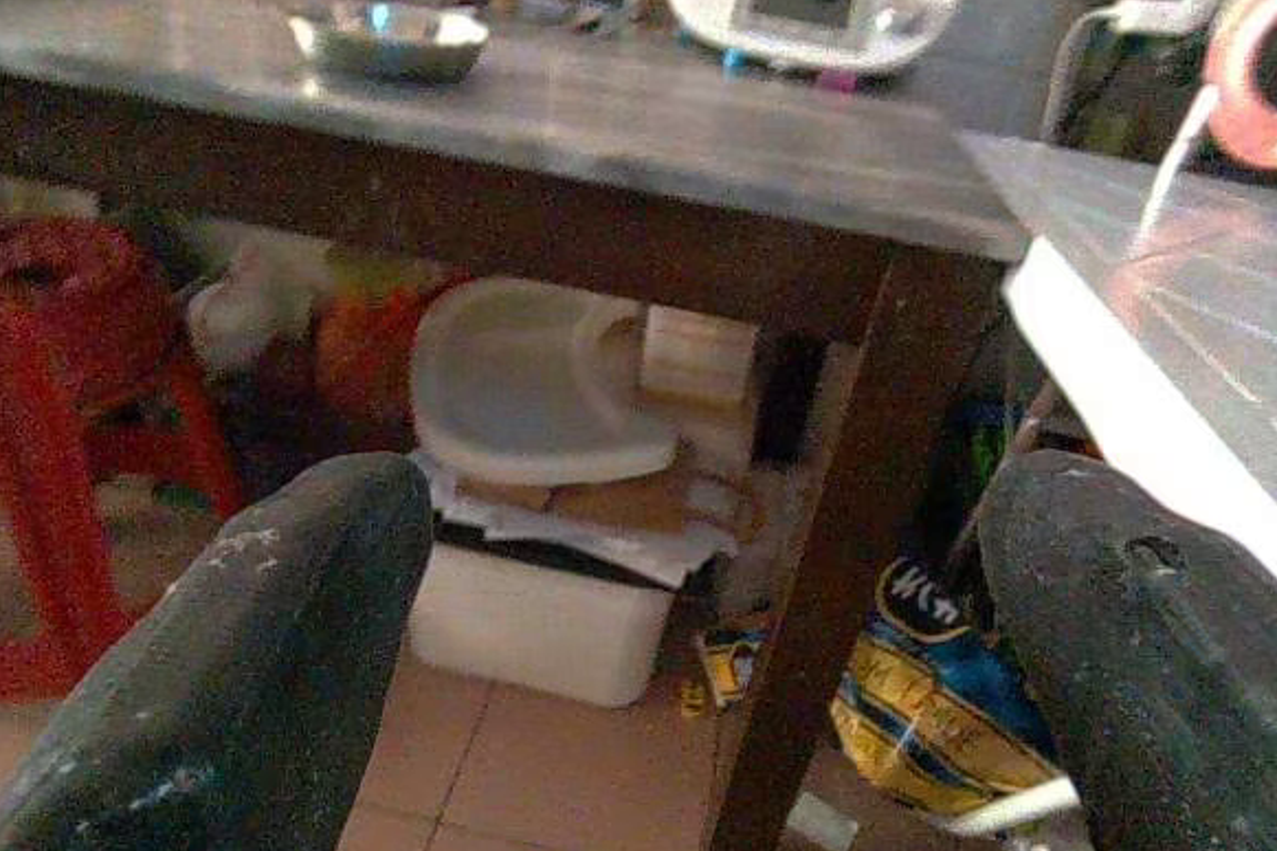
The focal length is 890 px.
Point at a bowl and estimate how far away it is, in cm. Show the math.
Pixel: (449, 47)
Edge pixels: (292, 35), (483, 46)
Apparent span = √((483 − 292)² + (46 − 35)²) = 191 px
Real span ≈ 11.3 cm
Depth = focal length × real span / apparent span = 890 × 11.3 / 191 = 52.7 cm
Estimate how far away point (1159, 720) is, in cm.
6.9
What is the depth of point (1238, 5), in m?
0.65
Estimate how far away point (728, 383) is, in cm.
109.5
